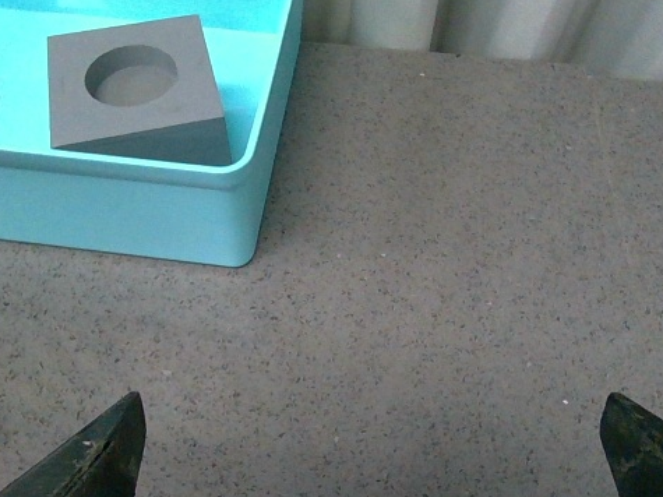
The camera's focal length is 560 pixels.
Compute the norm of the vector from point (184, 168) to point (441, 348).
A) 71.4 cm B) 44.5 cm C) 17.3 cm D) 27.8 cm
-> C
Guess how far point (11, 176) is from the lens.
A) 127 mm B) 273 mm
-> B
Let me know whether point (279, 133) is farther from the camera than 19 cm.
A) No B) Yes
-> B
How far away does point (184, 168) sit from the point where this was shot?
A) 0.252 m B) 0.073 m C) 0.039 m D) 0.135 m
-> A
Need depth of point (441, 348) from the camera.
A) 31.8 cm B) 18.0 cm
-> A
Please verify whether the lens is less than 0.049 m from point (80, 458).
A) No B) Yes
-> A
